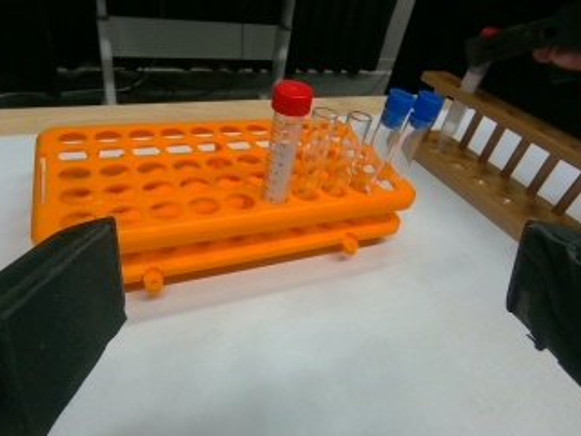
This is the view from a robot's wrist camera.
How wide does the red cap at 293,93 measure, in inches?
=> 0.8 in
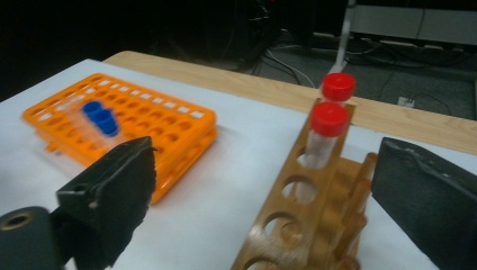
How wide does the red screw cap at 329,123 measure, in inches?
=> 0.8 in
